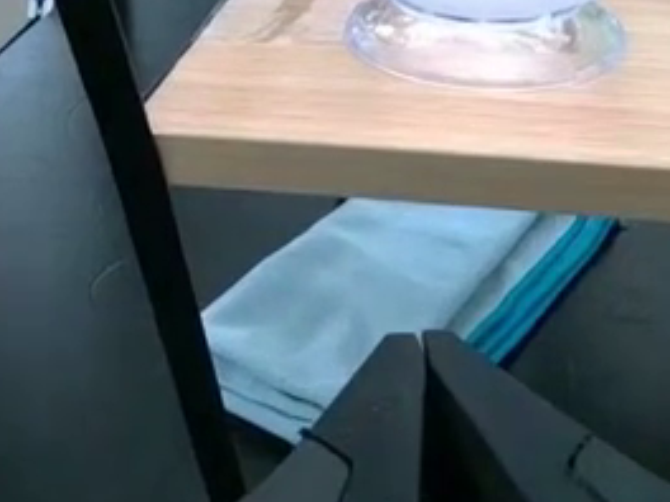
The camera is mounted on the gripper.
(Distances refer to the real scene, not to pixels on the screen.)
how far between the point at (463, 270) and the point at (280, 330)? Approximately 86 millimetres.
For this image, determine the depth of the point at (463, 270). 353 millimetres or so.
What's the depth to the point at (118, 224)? The camera is 400 millimetres from the point at (118, 224).
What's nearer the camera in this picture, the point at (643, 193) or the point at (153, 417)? The point at (643, 193) is closest.
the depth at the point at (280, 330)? Looks like 320 millimetres.
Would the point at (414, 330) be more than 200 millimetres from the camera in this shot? yes
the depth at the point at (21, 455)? Depth: 290 millimetres.
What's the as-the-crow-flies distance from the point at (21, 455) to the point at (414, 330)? It's about 152 millimetres.
